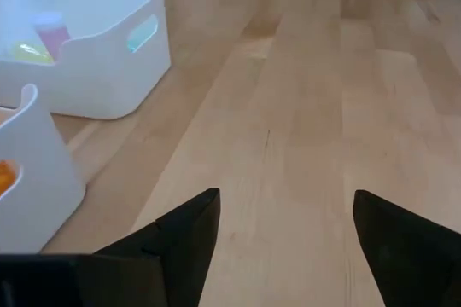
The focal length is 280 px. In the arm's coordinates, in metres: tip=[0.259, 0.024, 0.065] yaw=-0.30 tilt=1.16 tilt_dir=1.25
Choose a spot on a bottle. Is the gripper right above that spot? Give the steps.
Bottle: pixel (50, 28)
Spot straight below the gripper: (275, 280)
Gap right in the picture ≈ -0.203 m
Gap up in the picture ≈ 0.195 m
Picture right, in the arm's axes = (cos(yaw), sin(yaw)) = (cos(-0.30), sin(-0.30)) = (0.955, -0.296)
Picture up, in the arm's axes = (-sin(yaw), cos(yaw)) = (0.296, 0.955)
Move = gap right * picture right + gap up * picture up = -0.203 * (0.955, -0.296) + 0.195 * (0.296, 0.955) = (-0.136, 0.246) m
Target = tip + move = (0.259, 0.024) + (-0.136, 0.246) = (0.123, 0.270) m
Distance to move = sqrt((-0.136)^2 + 0.246^2) = 0.281 m
Lined up (within 0.02 m)? 0.281 >= 0.02, so no
